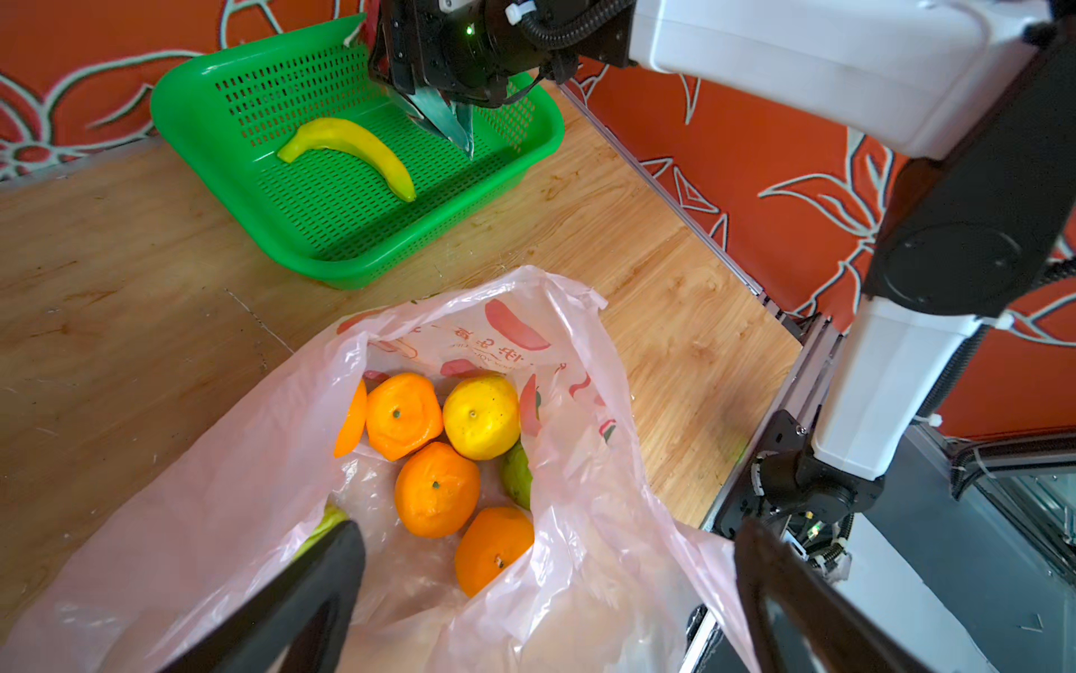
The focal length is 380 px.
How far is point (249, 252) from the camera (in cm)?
40.4
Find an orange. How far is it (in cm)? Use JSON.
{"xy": [439, 482], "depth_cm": 33.0}
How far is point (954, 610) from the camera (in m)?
0.50
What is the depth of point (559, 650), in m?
0.21
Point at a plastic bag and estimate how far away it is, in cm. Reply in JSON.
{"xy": [588, 606], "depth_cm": 22.4}
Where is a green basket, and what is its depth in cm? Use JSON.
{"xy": [315, 208], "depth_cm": 44.2}
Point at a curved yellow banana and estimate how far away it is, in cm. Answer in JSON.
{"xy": [323, 134], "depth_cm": 45.0}
